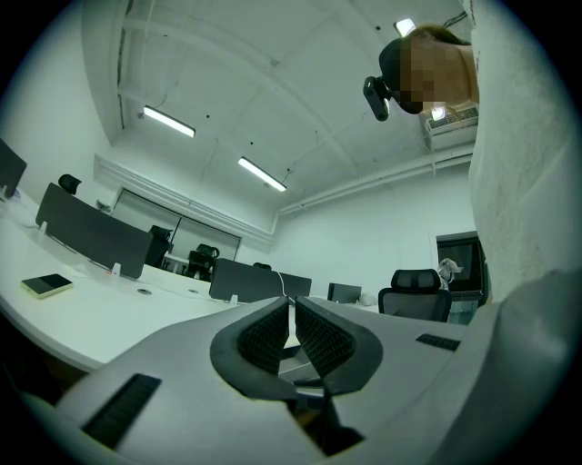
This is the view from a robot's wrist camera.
Prompt: Which sits closer to the camera, point [242, 213] or point [188, 301], in this frame?
Response: Point [188, 301]

Prompt: what's the gap in depth from point [238, 334] to point [180, 181]
Response: Approx. 2.75 meters

Prompt: What depth does the camera see point [254, 253] at?
Response: Approx. 4.34 meters

Prompt: Report the depth value at point [205, 181].
Response: Approx. 3.26 meters

Prompt: please estimate depth for point [341, 146]
Response: Approx. 2.32 meters

Prompt: Give me the direct distance from point [254, 253] to point [205, 181].
Response: Approx. 2.61 meters

